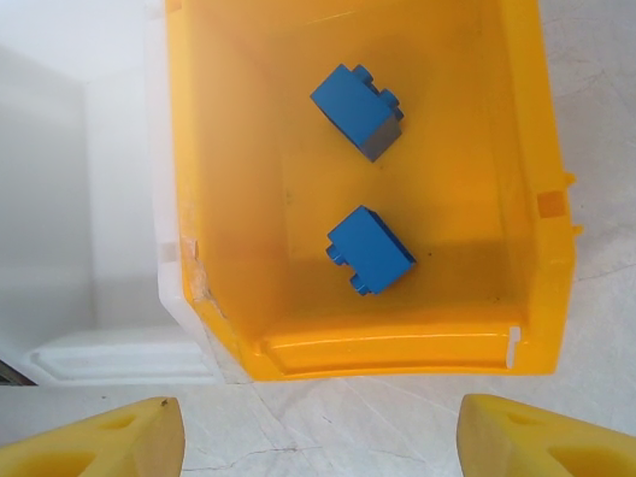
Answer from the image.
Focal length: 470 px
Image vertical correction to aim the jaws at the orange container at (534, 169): up
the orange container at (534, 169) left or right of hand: right
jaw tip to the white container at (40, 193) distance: 20.4 cm
